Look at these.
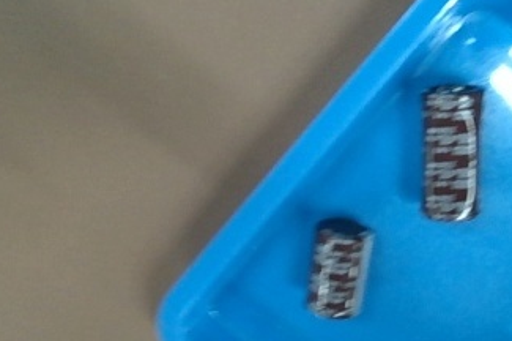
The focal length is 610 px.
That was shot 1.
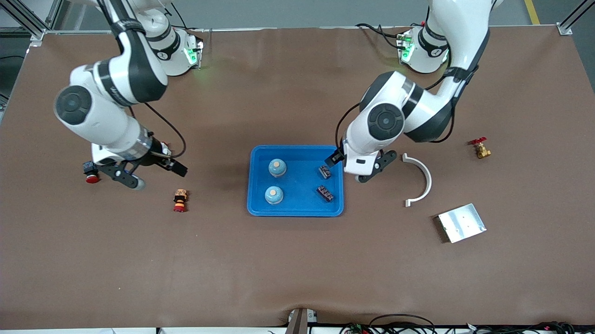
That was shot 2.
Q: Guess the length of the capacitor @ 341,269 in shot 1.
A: About 50 millimeters.
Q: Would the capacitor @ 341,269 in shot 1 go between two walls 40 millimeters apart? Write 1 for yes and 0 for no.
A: 1
